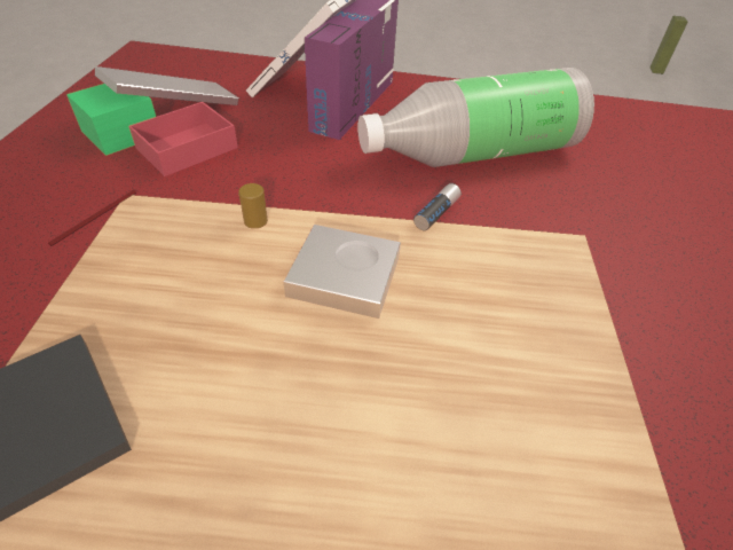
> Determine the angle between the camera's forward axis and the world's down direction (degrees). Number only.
44
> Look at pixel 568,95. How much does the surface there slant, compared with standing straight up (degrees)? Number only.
49
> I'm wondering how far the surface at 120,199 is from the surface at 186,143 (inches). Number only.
3
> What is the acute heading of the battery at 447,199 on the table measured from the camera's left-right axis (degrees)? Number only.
54
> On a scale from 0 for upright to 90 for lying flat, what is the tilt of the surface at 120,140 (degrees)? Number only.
0
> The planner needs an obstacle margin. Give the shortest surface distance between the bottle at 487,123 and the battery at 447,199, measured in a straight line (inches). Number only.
1
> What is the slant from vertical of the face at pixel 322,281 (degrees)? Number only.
90
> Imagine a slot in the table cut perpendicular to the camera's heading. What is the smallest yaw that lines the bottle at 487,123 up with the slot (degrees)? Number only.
17
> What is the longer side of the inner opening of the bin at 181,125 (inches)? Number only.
3
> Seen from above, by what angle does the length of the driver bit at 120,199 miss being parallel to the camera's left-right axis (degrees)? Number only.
58
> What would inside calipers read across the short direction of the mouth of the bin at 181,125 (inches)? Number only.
2
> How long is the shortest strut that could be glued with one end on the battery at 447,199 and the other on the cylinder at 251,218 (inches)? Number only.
4
